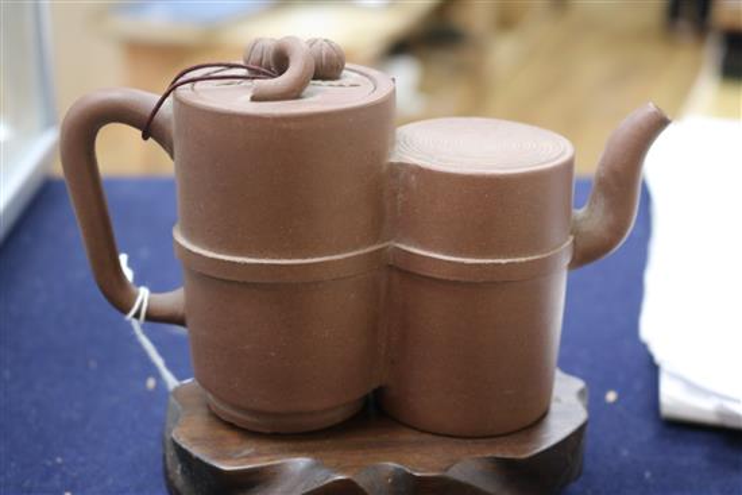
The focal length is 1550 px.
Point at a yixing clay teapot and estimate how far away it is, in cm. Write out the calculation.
Position in the image: (362, 244)
Edge pixels: (70, 188), (613, 248)
Span in pixels = sqrt((613 - 70)^2 + (248 - 188)^2) = 546 px
Physical span ≈ 17.3 cm
Distance from the camera = focal length * physical span / span in pixels = 1550 * 17.3 / 546 = 49.1 cm
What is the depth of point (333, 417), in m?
0.51
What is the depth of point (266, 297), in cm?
48.7
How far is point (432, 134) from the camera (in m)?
0.51
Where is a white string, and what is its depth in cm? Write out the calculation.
Position in the image: (139, 331)
Edge pixels: (120, 254), (167, 389)
Span in pixels = sqrt((167 - 120)^2 + (389 - 254)^2) = 143 px
Physical span ≈ 4.8 cm
Distance from the camera = focal length * physical span / span in pixels = 1550 * 4.8 / 143 = 52.0 cm
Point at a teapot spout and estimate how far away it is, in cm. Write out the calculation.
Position in the image: (615, 186)
Edge pixels: (578, 267), (650, 103)
Span in pixels = sqrt((650 - 578)^2 + (267 - 103)^2) = 179 px
Physical span ≈ 5.9 cm
Distance from the camera = focal length * physical span / span in pixels = 1550 * 5.9 / 179 = 51.1 cm
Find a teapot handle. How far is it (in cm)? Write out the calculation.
Position in the image: (93, 190)
Edge pixels: (99, 91), (126, 312)
Span in pixels = sqrt((126 - 99)^2 + (312 - 91)^2) = 223 px
Physical span ≈ 7.3 cm
Distance from the camera = focal length * physical span / span in pixels = 1550 * 7.3 / 223 = 50.7 cm
